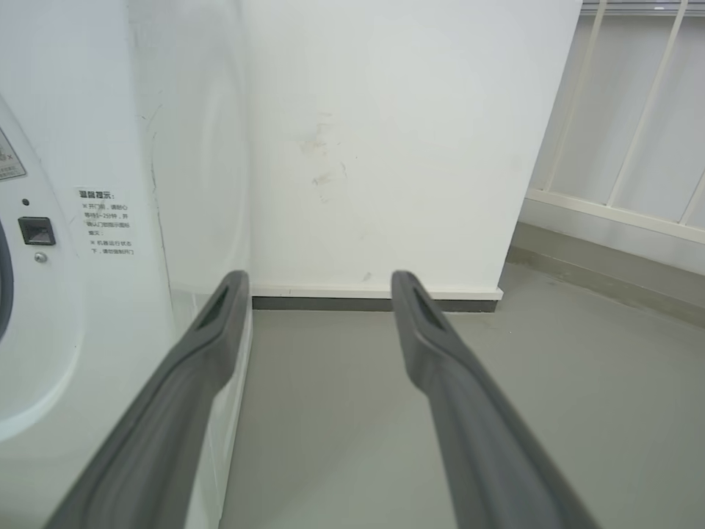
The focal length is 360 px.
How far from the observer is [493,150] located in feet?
2.88

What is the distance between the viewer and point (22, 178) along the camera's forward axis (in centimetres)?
23.3

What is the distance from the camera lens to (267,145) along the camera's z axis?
80.2 cm

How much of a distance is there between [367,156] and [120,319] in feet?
2.22

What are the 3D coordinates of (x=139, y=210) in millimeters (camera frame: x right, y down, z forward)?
(-146, -37, 236)

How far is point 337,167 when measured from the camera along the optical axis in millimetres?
846

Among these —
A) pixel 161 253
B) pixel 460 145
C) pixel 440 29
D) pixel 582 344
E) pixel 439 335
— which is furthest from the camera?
pixel 582 344

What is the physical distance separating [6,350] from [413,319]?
1.312ft

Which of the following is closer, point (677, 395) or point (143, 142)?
point (143, 142)

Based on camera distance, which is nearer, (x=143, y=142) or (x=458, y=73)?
(x=143, y=142)

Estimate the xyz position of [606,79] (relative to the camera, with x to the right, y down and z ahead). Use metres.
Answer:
(0.853, -0.621, 1.273)

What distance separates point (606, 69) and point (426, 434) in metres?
1.33

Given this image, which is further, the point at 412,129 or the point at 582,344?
the point at 582,344

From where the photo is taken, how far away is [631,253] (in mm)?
1451

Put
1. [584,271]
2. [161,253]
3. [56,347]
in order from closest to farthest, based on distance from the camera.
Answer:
[161,253] → [56,347] → [584,271]

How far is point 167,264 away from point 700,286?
5.354 feet

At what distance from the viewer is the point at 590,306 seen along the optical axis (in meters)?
1.18

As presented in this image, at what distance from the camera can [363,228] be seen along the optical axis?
3.039 ft

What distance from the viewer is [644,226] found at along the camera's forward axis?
1.36 m

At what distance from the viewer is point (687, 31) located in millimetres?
1134

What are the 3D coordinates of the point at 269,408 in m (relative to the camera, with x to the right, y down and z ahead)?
(-0.168, 0.292, 0.729)

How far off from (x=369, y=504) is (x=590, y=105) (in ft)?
4.71

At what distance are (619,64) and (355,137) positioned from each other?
1037mm
